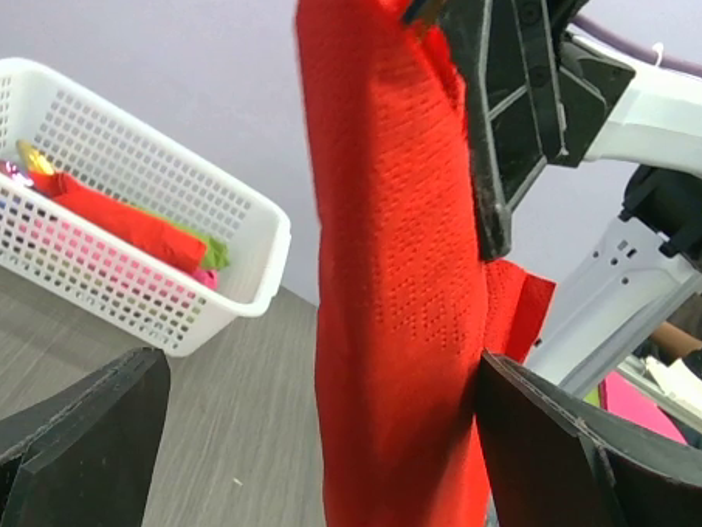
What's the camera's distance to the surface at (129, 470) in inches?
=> 4.6in
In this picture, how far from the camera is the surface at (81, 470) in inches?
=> 3.7in
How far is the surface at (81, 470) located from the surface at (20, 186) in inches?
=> 17.7in
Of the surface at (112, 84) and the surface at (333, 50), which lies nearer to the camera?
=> the surface at (333, 50)
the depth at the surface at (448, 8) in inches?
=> 5.8in
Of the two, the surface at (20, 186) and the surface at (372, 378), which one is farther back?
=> the surface at (20, 186)
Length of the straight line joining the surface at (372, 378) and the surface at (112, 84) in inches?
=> 30.6in
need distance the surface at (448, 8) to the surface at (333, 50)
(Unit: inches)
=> 2.9in
